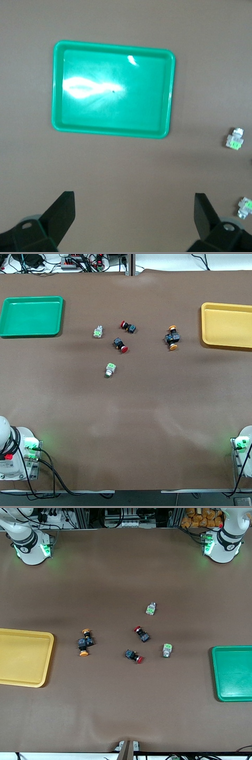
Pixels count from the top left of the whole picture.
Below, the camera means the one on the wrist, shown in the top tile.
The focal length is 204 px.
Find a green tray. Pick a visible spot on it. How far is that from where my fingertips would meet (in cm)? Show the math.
Where the fingertips would meet: at (134, 205), depth ≈ 16.4 cm
Green tray: at (113, 48), depth ≈ 55.9 cm
Forward = object depth − fingertip depth = 55.9 − 16.4 = 39.5 cm
Right of the fingertips ≈ -8.3 cm
Down from the fingertips ≈ -28.3 cm
Straight-line distance = √(forward² + right² + down²) = √(39.5² + (-8.3)² + (-28.3)²) = 49.3 cm
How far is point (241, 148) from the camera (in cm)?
63.6
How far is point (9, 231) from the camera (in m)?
0.107
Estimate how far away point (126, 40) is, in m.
0.579
